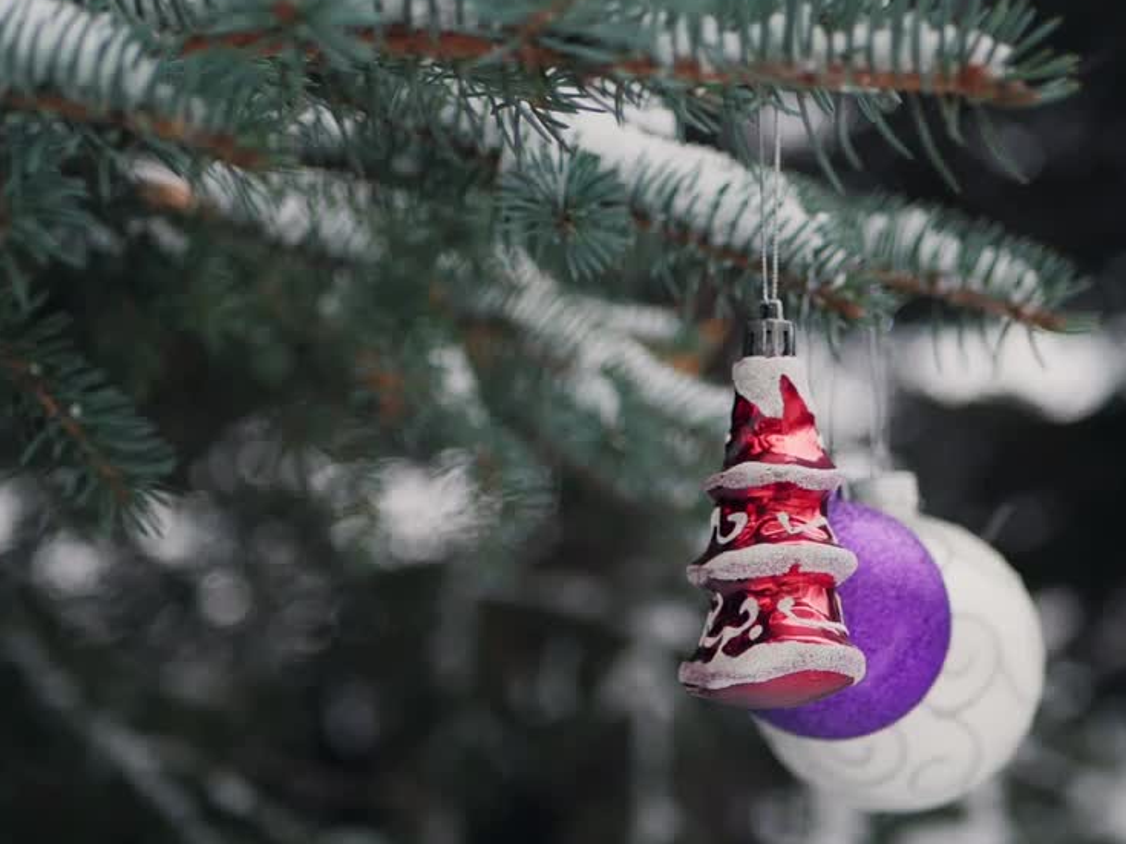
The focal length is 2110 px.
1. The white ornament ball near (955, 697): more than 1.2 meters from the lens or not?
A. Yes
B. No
B
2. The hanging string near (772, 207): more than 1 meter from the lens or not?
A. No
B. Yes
A
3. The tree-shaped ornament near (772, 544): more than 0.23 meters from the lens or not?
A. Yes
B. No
A
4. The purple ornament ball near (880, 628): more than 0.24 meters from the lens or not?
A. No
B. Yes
B
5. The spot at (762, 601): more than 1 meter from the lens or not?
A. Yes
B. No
B
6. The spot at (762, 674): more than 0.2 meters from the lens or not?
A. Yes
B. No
A
